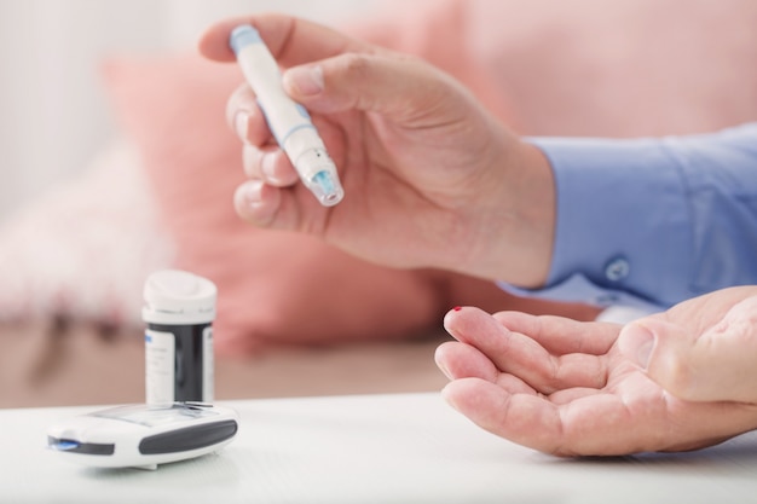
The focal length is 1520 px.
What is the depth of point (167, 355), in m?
0.652
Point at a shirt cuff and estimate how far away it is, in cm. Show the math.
Position in the image: (619, 219)
Edges: (584, 139), (657, 306)
Size in pixels = √((657 - 584)² + (306 - 139)²) = 182 px
True size ≈ 9.7 cm
Distance = focal length × true size / size in pixels = 1520 × 9.7 / 182 = 81.0 cm
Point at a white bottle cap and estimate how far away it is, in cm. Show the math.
Position in the image: (178, 299)
Edges: (144, 296), (214, 300)
Size in pixels = √((214 - 144)² + (300 - 296)²) = 70 px
True size ≈ 3.0 cm
Distance = focal length × true size / size in pixels = 1520 × 3.0 / 70 = 65.1 cm
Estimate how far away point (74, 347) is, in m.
1.038
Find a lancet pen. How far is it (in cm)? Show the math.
Position in the image: (287, 116)
Edges: (236, 29), (335, 203)
Size in pixels = √((335 - 236)² + (203 - 29)²) = 200 px
True size ≈ 9.1 cm
Distance = focal length × true size / size in pixels = 1520 × 9.1 / 200 = 69.2 cm
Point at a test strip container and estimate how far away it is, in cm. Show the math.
Position in the image: (179, 337)
Edges: (178, 270), (179, 401)
Size in pixels = √((179 - 178)² + (401 - 270)²) = 131 px
True size ≈ 5.7 cm
Distance = focal length × true size / size in pixels = 1520 × 5.7 / 131 = 66.1 cm
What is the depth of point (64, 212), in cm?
112.7
